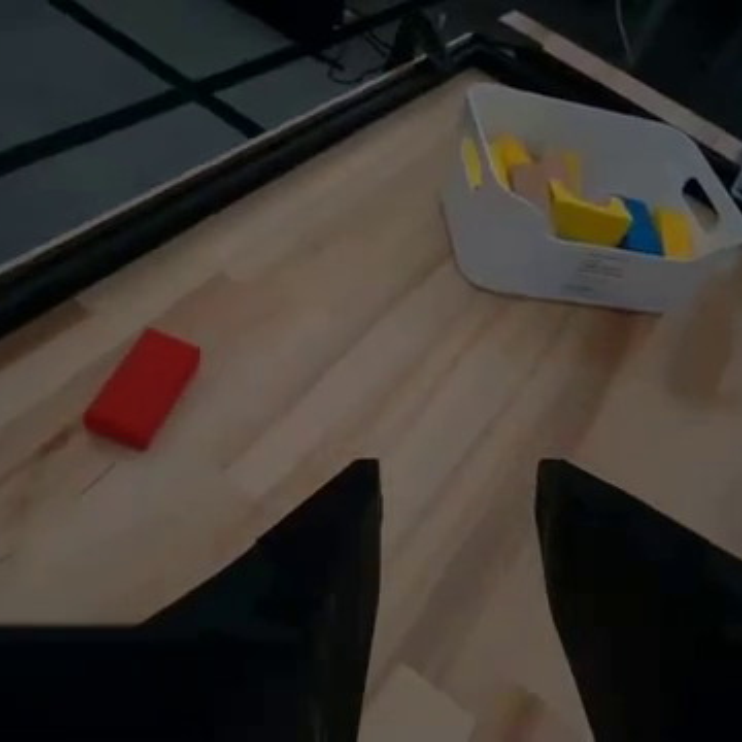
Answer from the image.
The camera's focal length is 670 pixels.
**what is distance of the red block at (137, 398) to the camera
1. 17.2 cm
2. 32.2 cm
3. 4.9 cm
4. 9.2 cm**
2

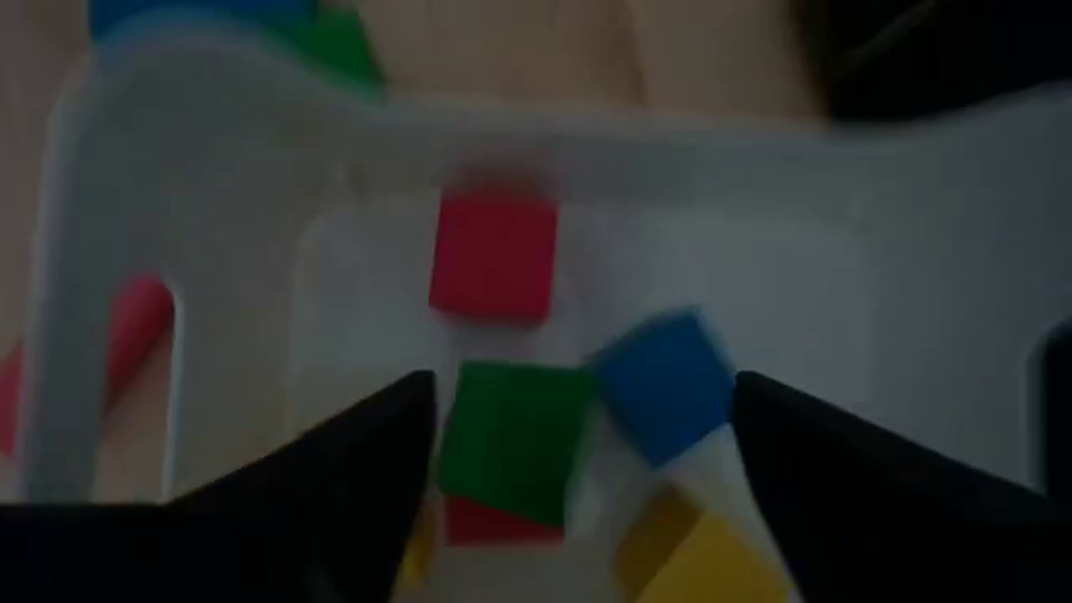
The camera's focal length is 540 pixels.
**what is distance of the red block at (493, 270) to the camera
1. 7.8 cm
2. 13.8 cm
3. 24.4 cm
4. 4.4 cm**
2

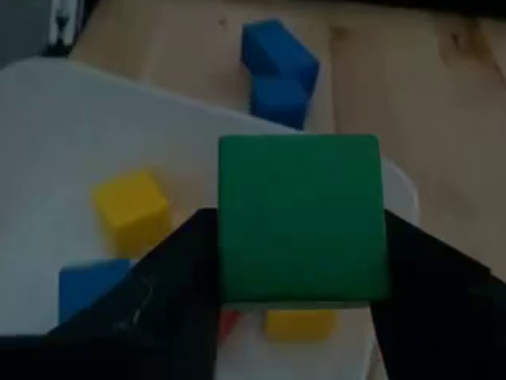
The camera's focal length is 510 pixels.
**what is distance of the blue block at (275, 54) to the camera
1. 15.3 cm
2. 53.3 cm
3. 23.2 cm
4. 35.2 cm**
4

